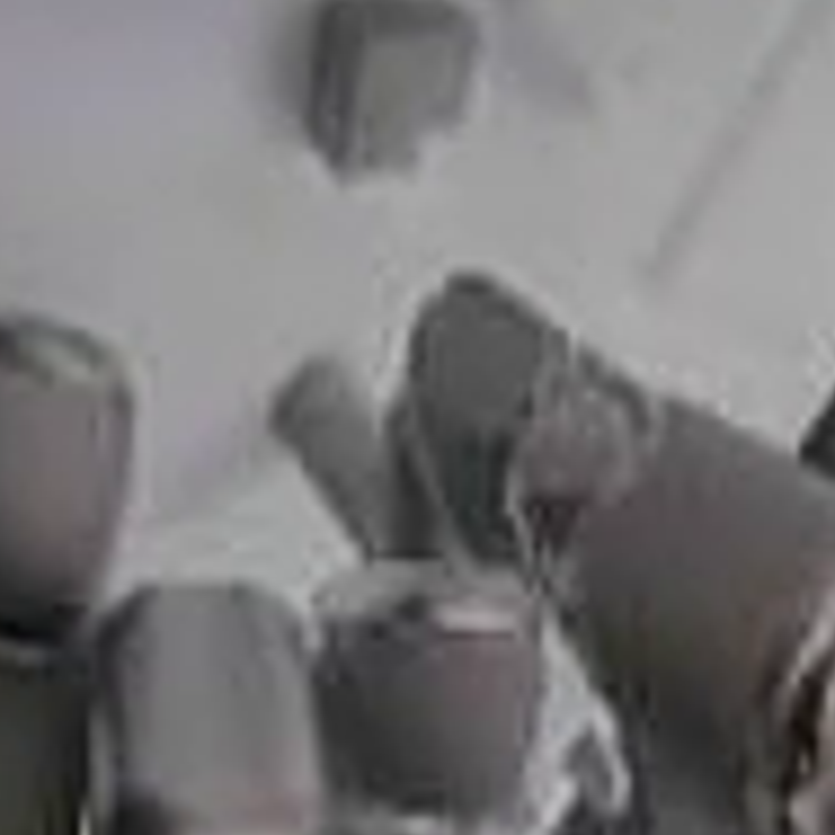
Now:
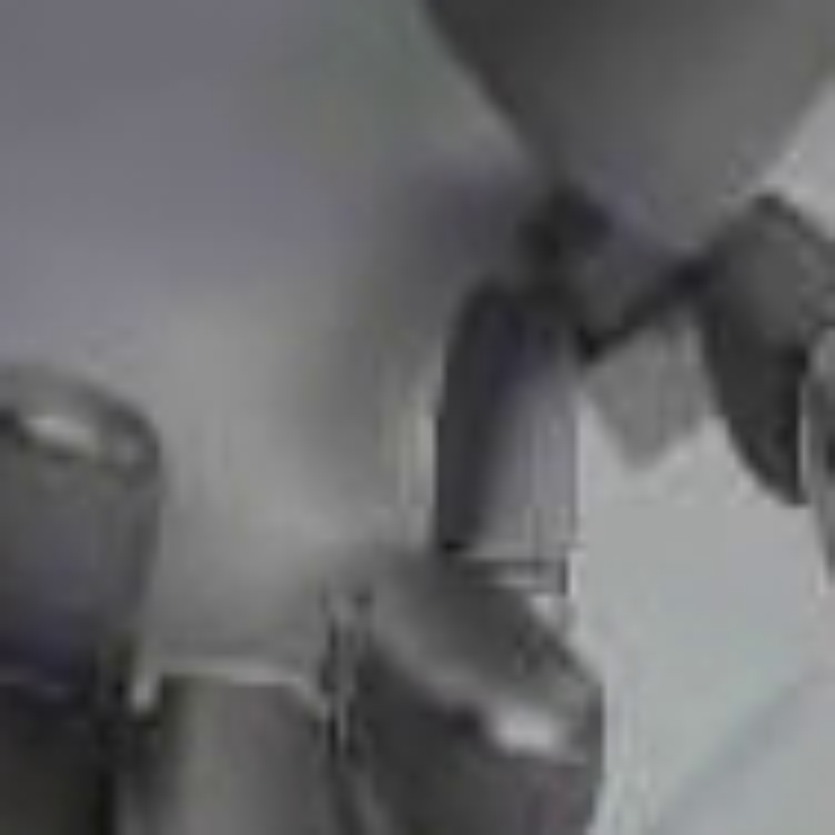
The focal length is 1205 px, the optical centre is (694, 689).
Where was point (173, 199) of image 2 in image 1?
[167, 60]
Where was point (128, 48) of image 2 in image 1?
out of view
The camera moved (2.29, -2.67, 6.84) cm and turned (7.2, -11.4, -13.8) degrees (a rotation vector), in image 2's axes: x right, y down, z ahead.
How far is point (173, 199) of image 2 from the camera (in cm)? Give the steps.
In image 1: (167, 60)
Lens distortion: too large to triangulate
Depth ≈ 10.3 cm
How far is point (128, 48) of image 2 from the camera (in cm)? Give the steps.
In image 1: out of view, so can't triangulate
Depth ≈ 9.1 cm
